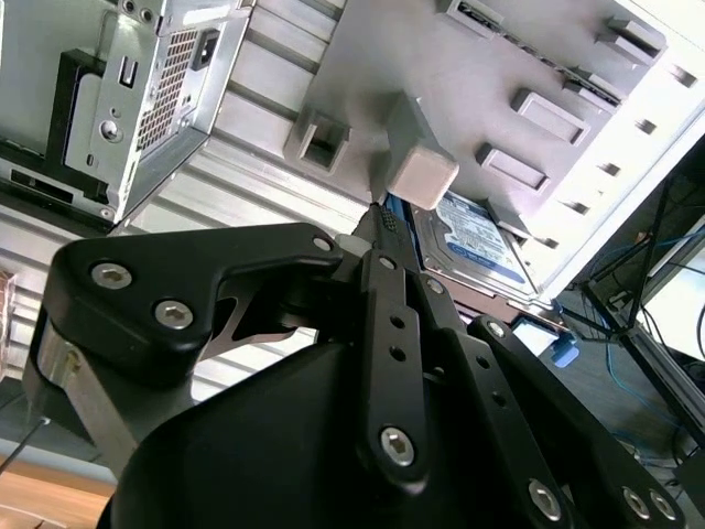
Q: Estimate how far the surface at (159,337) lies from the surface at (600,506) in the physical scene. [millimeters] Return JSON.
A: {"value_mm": 85}
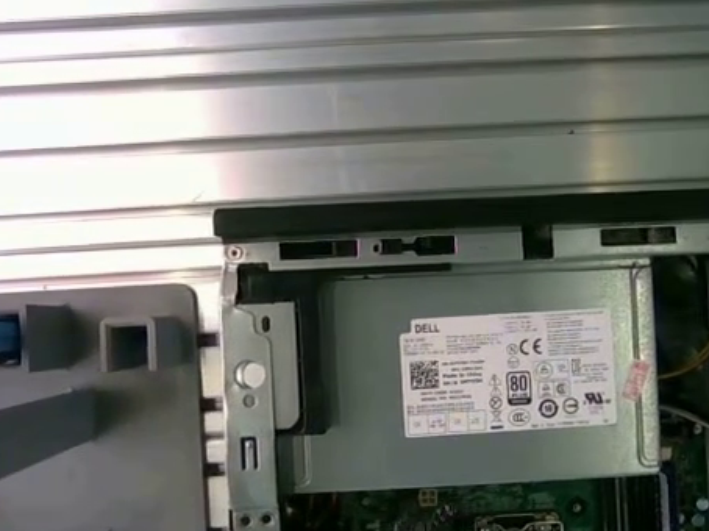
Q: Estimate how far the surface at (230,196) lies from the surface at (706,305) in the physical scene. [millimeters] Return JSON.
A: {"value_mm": 270}
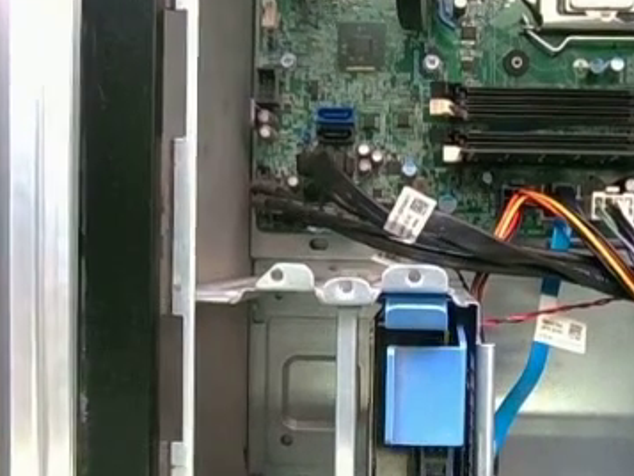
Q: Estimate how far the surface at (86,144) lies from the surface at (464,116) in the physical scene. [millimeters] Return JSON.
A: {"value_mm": 180}
